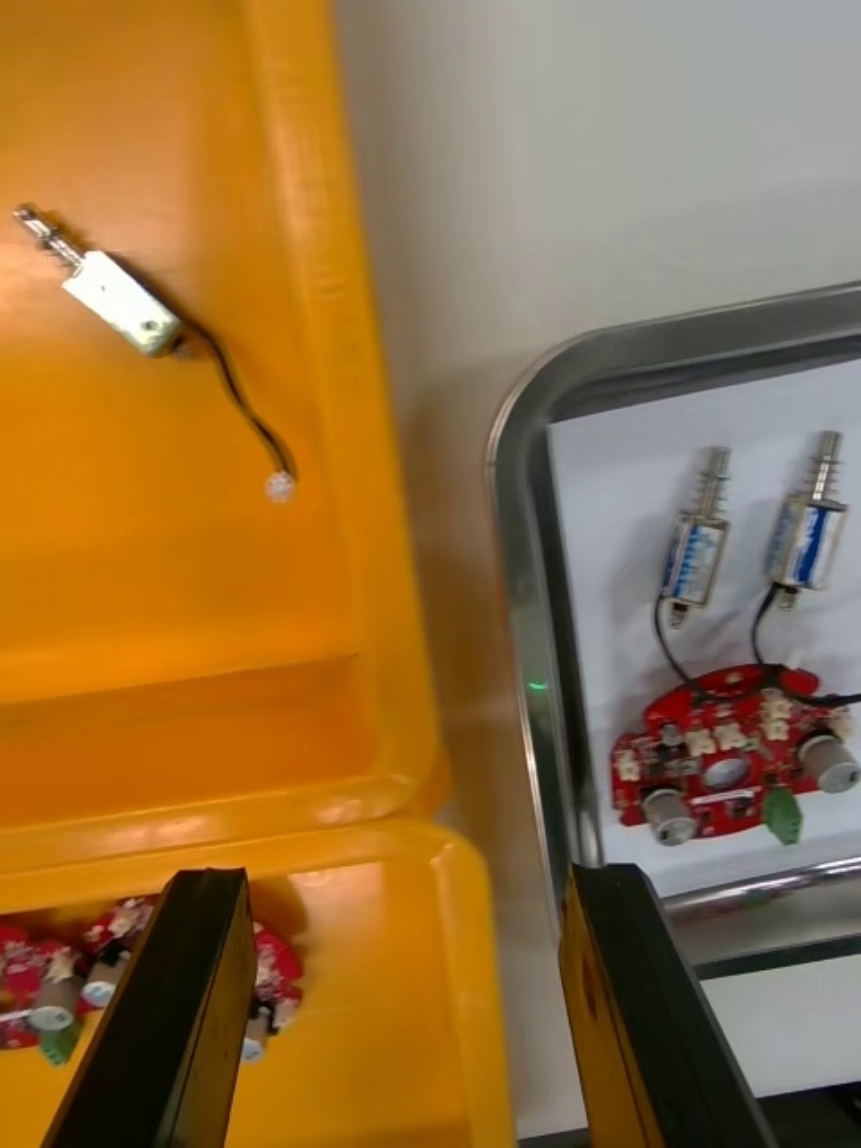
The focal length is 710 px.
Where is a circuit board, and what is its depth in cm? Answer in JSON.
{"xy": [725, 763], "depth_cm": 27.3}
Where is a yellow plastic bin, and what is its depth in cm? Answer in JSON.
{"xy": [399, 1014], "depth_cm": 31.9}
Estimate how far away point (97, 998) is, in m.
0.274
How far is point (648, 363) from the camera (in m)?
0.200
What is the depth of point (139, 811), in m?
0.196
